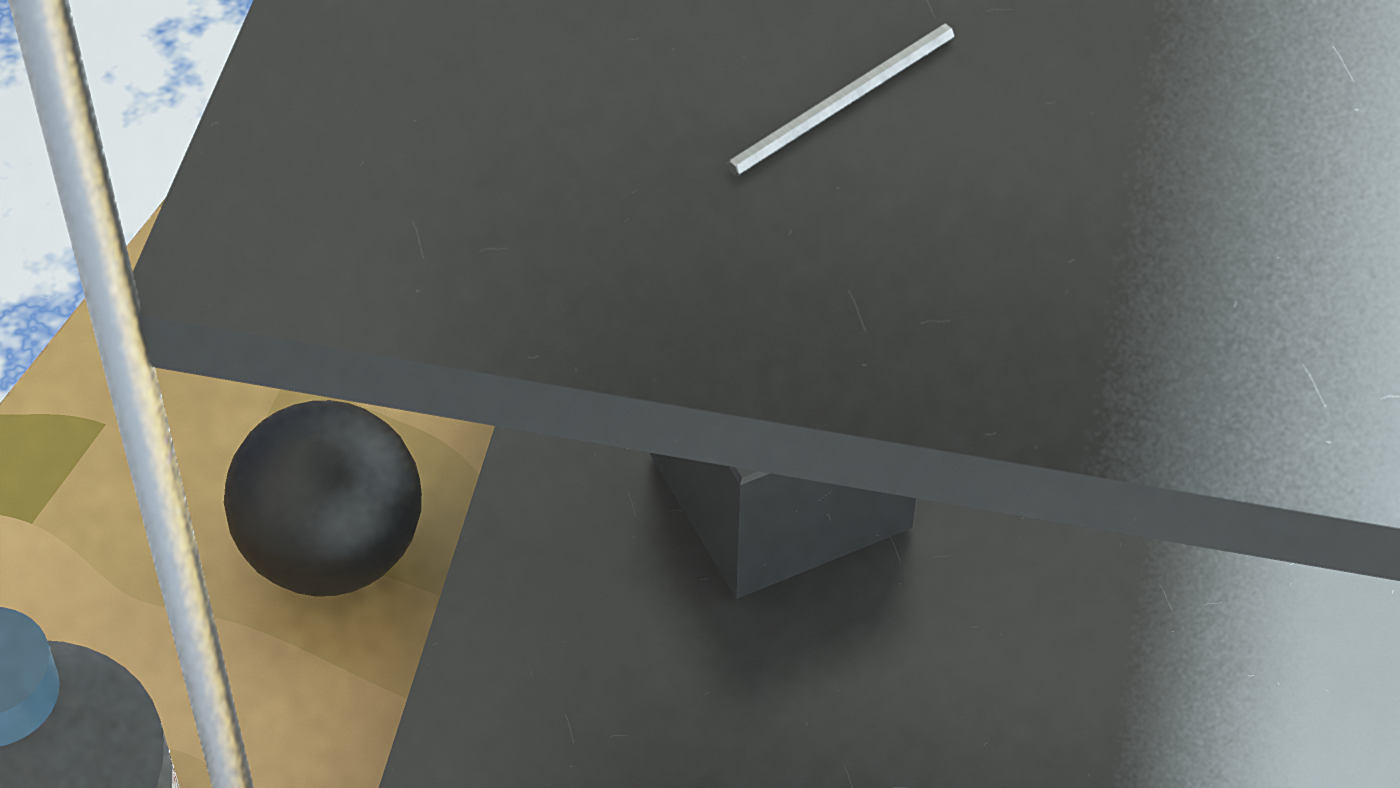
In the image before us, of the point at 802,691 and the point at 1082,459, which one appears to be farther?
the point at 802,691

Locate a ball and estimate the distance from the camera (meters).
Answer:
(322, 498), 0.768 meters

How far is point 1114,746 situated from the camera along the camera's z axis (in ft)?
2.505

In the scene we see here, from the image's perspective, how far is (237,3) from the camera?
2.042 meters

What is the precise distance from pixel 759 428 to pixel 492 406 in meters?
0.047

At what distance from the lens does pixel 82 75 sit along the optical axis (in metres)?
0.430

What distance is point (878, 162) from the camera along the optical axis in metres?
0.500

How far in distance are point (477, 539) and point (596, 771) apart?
0.086 m

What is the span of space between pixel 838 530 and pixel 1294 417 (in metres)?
0.332

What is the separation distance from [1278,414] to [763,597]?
1.124ft

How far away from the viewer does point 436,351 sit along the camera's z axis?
472 mm

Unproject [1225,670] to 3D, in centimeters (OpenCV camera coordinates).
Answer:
(14.9, 7.8, 77.9)

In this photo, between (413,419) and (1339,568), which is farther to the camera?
(413,419)

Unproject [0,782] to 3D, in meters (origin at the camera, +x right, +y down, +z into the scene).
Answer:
(-0.160, 0.089, 0.631)

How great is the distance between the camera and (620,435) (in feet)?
1.557

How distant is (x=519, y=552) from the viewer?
0.802m

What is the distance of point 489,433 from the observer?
33.36 inches

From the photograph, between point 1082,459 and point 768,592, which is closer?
point 1082,459
